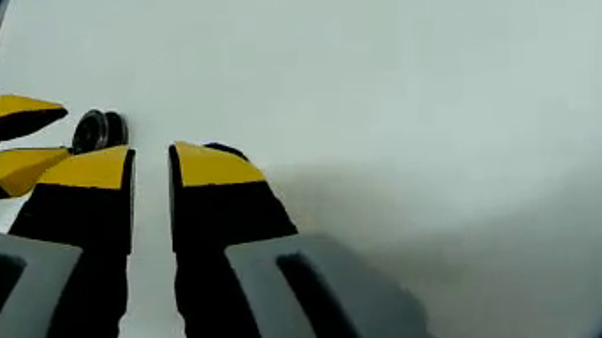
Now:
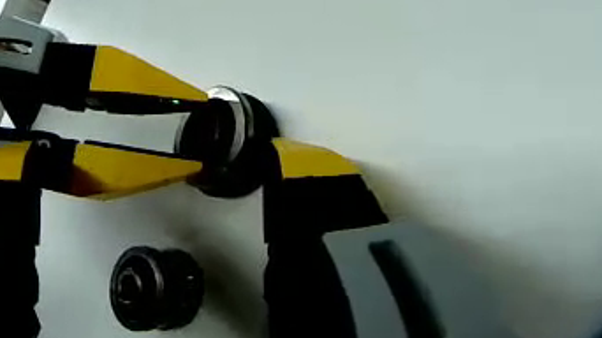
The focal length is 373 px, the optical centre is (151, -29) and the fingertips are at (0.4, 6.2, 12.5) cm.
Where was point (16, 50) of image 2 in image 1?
out of view
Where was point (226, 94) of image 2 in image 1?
[94, 114]
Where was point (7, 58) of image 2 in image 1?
out of view
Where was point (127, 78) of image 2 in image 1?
[17, 106]
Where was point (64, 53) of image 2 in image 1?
out of view
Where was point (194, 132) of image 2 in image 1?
[78, 137]
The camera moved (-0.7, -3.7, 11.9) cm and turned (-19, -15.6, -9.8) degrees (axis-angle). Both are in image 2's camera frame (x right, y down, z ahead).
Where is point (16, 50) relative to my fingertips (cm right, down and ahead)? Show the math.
Match in image 1: out of view, so can't triangulate
Depth ≈ 15.4 cm
Right of the camera ≈ -5.9 cm
Down from the camera ≈ 3.4 cm
Offset = (right, down, depth) - fingertips = (-5.9, 3.4, 15.4) - (0.4, 6.2, 12.5) = (-6.3, -2.8, 2.9) cm
Between the fingers? no
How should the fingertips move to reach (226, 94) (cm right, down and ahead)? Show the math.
Match in image 1: (94, 114)
Lens distortion: small
Without the rotation = (94, 114) rotated by (19, 15.6, 9.8) degrees = (185, -19)
Parallax in y = -19 - 94 = -113 px
Pixels from centre = -19 - (-29) = 10 px
Depth = (focal length × move down - pixels from centre × move ahead) / parallax = (373 × (-3.7) - 10 × 11.9) / (-113) = (-1380.1 - 119) / (-113) = -1499.1 / (-113) = 13.3 cm
Right of the camera ≈ 2.8 cm
Down from the camera ≈ 4.6 cm
Offset = (right, down, depth) - fingertips = (2.8, 4.6, 13.3) - (0.4, 6.2, 12.5) = (2.4, -1.6, 0.8) cm
Between the fingers? maybe
